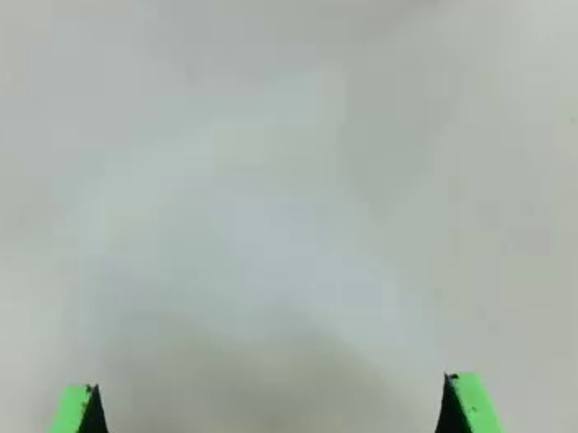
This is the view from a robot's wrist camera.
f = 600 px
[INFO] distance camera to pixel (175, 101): 0.255 m
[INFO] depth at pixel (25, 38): 0.245 m
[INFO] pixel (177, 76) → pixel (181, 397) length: 0.138 m
